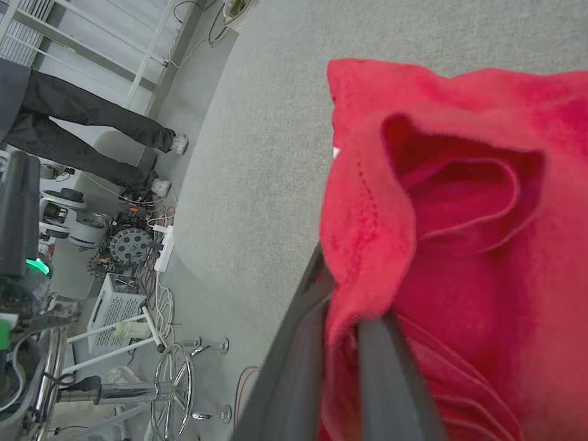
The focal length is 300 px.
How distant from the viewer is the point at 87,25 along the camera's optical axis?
2313 mm

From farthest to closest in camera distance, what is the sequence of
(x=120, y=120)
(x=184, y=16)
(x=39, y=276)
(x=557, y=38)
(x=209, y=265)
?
(x=184, y=16)
(x=120, y=120)
(x=209, y=265)
(x=39, y=276)
(x=557, y=38)

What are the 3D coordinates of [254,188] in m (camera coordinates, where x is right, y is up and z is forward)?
(-0.043, 0.035, 0.338)

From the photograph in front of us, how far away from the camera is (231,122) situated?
43.7 centimetres

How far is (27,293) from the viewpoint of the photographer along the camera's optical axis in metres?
0.227

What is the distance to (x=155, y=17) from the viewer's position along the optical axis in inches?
95.10

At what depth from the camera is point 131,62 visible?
2.578 metres

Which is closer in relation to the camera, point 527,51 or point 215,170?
point 527,51

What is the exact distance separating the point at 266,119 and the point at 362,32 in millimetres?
142

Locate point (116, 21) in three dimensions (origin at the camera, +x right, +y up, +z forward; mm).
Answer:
(-1347, 1518, 2368)

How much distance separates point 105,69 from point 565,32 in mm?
3150

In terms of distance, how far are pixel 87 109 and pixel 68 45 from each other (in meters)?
0.883

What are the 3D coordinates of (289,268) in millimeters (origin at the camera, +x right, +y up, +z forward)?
(-4, -42, 266)

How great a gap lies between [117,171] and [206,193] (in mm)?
2103

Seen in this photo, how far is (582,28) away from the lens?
0.407 ft

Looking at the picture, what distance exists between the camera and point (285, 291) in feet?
0.872

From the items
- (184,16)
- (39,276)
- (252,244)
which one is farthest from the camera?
(184,16)

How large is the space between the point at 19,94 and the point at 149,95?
112.6cm

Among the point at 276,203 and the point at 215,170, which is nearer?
the point at 276,203

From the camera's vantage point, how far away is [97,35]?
2.406 m

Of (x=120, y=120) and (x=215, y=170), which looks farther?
(x=120, y=120)

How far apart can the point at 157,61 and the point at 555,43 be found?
2999 millimetres

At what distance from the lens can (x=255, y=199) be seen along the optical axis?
33.3 centimetres
